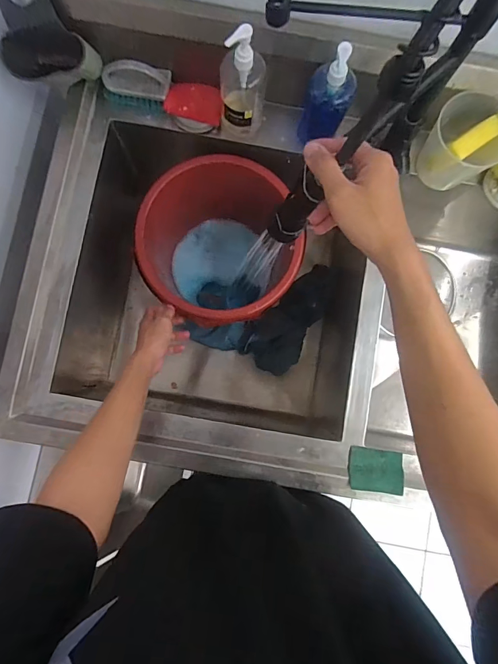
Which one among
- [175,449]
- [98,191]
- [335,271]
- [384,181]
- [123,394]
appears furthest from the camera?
[335,271]

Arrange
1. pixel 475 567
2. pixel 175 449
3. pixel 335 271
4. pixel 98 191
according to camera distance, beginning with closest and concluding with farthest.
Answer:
pixel 475 567
pixel 175 449
pixel 98 191
pixel 335 271

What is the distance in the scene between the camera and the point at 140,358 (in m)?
0.591

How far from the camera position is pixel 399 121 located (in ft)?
2.098

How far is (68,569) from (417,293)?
0.405m

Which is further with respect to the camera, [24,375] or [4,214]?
[4,214]

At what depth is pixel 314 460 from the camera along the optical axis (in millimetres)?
664

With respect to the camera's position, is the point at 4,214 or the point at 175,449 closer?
the point at 175,449

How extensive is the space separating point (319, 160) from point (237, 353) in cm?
64.3

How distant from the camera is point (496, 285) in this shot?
1013 mm

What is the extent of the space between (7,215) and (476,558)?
86.6cm

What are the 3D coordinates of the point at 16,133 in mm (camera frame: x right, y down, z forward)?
(-426, -363, 729)

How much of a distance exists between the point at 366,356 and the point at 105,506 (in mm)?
465

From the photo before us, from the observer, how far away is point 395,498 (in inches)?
25.80

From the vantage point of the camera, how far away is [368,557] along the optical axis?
425 millimetres

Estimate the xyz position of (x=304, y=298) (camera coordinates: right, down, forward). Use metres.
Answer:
(0.134, -0.081, 0.955)

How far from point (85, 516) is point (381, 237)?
0.402m

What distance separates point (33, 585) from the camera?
0.345 m

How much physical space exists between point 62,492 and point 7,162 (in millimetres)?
607

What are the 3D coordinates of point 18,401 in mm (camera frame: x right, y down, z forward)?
(-381, 115, 657)

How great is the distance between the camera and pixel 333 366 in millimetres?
891

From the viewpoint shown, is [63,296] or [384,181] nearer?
[384,181]

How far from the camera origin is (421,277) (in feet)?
1.154
